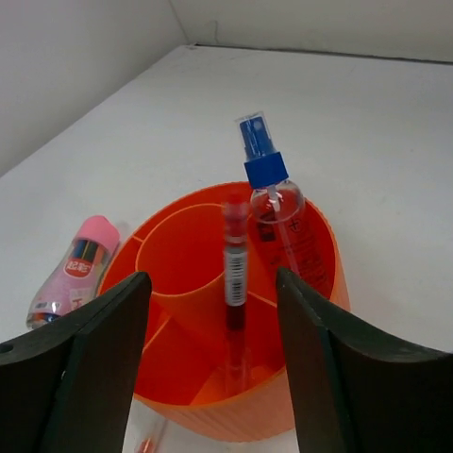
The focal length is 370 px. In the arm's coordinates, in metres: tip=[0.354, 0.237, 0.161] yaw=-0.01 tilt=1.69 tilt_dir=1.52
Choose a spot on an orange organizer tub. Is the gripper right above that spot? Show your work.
Orange organizer tub: at (177, 245)
Going straight down, the gripper lands at: (244, 329)
Gap right in the picture ≈ -0.036 m
Gap up in the picture ≈ 0.058 m
Picture right, in the arm's axes = (cos(yaw), sin(yaw)) = (cos(-0.01), sin(-0.01)) = (1.000, -0.010)
Picture up, in the arm's axes = (-sin(yaw), cos(yaw)) = (0.010, 1.000)
Move = gap right · picture right + gap up · picture up = -0.036 · (1.000, -0.010) + 0.058 · (0.010, 1.000) = (-0.035, 0.058) m
Target = tip + move = (0.354, 0.237) + (-0.035, 0.058) = (0.319, 0.295) m
Distance to move = √((-0.035)² + 0.058²) = 0.068 m
Lined up (within 0.02 m)? 0.068 ≥ 0.02, so no
